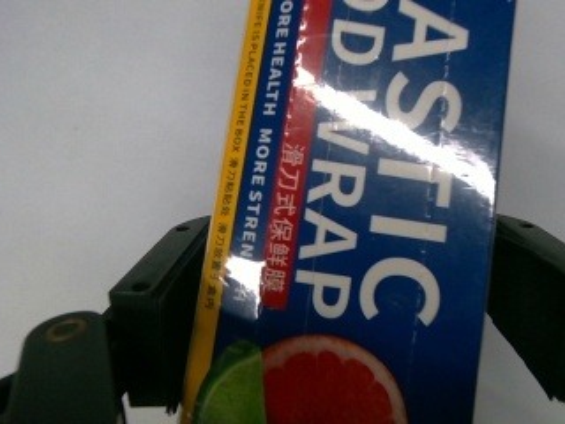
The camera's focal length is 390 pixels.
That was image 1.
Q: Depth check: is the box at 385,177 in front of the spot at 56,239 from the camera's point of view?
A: Yes.
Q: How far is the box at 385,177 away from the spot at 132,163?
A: 9.6 centimeters.
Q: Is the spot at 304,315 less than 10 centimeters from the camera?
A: Yes.
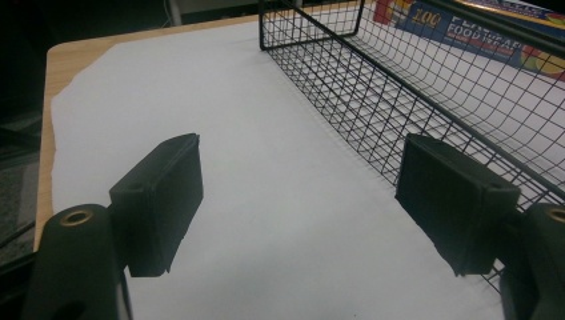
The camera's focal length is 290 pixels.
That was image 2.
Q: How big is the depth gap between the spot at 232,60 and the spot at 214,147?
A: 11.1 centimeters.
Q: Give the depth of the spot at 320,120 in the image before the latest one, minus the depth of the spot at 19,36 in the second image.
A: -97.6 centimeters.
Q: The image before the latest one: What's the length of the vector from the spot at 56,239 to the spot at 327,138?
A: 10.8 centimeters.
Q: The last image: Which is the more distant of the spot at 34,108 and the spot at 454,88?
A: The spot at 34,108.
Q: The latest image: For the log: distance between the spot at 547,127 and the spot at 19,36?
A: 149.5 centimeters.
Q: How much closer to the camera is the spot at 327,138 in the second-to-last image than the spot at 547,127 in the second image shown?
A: 21.5 centimeters.
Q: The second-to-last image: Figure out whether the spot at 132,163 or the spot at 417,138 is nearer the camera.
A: The spot at 417,138.
